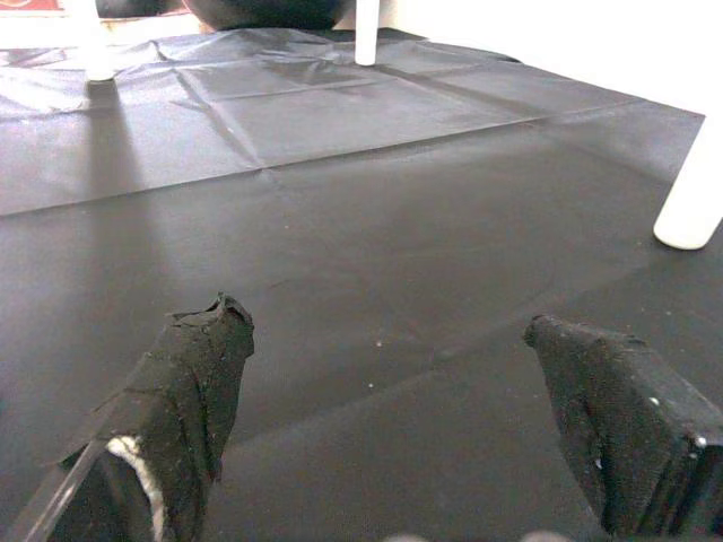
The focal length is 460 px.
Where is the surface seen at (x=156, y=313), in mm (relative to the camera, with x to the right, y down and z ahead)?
(-102, 20, 222)

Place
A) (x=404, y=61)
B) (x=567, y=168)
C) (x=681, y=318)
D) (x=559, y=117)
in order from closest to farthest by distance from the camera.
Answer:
1. (x=681, y=318)
2. (x=567, y=168)
3. (x=559, y=117)
4. (x=404, y=61)

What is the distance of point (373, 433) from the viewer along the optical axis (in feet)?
0.56

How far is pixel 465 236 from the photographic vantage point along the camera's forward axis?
0.29 m

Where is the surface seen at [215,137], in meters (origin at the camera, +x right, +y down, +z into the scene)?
(-0.138, -0.125, 0.420)

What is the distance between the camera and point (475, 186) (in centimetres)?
35.7

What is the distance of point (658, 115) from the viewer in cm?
53.1

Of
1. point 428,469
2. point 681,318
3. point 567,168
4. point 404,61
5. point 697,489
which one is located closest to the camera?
point 697,489

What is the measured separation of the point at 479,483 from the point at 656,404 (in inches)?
4.06

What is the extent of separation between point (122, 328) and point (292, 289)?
0.08 m

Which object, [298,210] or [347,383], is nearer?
[347,383]

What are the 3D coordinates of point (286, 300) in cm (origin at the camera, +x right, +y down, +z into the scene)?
(-4.0, 1.4, 23.3)

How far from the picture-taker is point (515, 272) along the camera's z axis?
261mm

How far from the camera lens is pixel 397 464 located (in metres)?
0.16

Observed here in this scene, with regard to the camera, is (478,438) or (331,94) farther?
(331,94)

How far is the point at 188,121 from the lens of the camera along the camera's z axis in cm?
44.9

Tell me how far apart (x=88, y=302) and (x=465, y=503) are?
0.20 m

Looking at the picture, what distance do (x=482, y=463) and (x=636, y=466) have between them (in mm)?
99

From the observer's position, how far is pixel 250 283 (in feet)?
0.80

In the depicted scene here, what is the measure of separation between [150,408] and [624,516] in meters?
0.07

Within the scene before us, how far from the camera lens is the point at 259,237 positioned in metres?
0.28

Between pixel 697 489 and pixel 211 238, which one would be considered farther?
pixel 211 238

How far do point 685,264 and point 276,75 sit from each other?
1.707 feet
